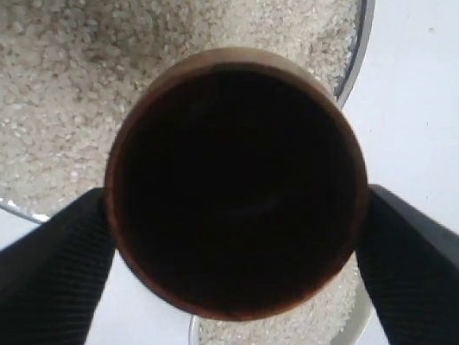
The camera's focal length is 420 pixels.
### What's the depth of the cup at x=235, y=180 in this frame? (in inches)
6.5 inches

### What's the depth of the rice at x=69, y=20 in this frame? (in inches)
6.9 inches

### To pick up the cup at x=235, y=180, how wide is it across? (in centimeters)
7.0 centimeters

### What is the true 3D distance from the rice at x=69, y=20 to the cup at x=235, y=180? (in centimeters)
9.5 centimeters

